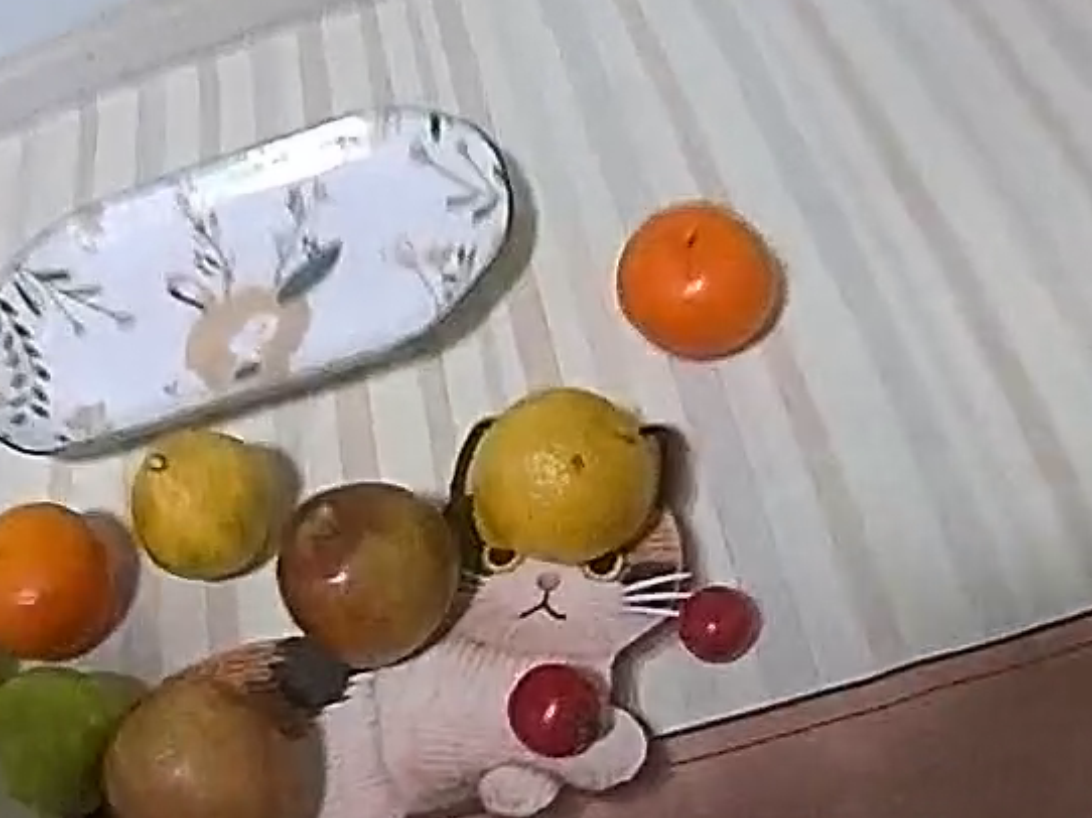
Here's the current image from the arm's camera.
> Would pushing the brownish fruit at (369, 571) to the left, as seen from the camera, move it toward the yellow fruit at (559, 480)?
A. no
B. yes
A. no
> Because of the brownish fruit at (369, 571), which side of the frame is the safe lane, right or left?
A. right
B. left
A. right
